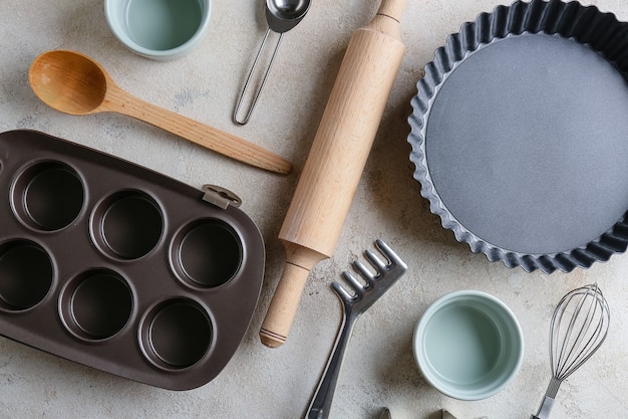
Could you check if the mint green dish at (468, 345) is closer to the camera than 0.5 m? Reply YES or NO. NO
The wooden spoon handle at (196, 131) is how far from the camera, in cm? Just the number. 88.0
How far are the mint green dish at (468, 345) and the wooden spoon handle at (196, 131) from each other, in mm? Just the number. 321
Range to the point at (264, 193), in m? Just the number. 0.897
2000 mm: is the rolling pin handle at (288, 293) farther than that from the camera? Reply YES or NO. NO
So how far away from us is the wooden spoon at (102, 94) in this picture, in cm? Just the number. 88.6
